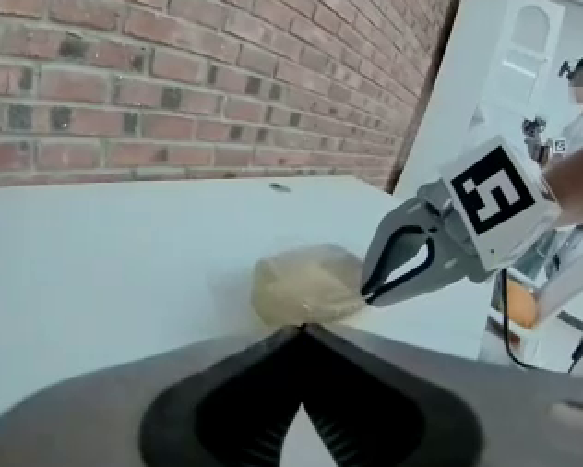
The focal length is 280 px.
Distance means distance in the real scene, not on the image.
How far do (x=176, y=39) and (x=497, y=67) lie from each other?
4.905 feet

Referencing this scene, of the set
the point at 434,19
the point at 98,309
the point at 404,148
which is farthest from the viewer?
the point at 404,148

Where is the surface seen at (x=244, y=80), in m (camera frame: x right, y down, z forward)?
(-0.112, -0.351, 0.579)

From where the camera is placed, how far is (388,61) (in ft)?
3.201

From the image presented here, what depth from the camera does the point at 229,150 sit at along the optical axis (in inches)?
26.01

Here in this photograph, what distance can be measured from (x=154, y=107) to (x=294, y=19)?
1.357 ft

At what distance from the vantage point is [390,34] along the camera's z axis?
88.9cm

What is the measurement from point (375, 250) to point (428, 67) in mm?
1540

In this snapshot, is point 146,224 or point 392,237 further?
point 146,224

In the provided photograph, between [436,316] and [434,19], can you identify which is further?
[434,19]

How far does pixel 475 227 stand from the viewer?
18.7 centimetres

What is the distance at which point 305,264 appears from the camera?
396 mm

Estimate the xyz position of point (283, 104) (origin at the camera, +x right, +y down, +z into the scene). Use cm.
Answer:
(-2.5, -35.1, 70.5)

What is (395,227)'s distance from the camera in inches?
10.71

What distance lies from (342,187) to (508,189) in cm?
77.0

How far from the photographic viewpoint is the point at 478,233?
0.608 feet

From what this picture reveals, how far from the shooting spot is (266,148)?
74.7 cm

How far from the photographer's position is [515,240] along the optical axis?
0.160 m

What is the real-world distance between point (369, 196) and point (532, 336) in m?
0.725

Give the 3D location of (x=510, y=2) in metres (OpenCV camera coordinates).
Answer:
(1.128, -1.150, 0.891)

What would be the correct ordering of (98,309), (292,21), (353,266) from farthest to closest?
1. (292,21)
2. (353,266)
3. (98,309)

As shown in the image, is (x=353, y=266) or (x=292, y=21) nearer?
(x=353, y=266)

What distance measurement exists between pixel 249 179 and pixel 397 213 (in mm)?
519
